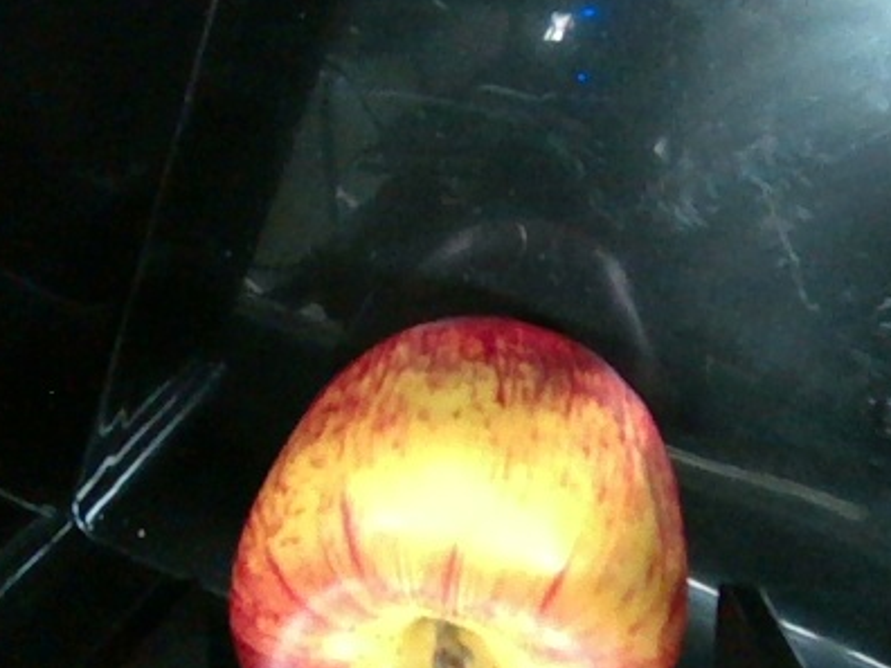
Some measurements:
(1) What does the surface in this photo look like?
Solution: It is a dark, glossy surface with some reflections on it.
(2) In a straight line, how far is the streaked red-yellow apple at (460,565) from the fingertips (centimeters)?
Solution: approximately 6.1 cm
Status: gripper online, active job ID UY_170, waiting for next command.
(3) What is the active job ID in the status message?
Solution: The active job ID is UY_170.
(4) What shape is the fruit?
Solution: It is rounded, with a dimple at the end nearest the bottom of the photo.
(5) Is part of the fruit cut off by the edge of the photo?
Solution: Yes, at the bottom edge.
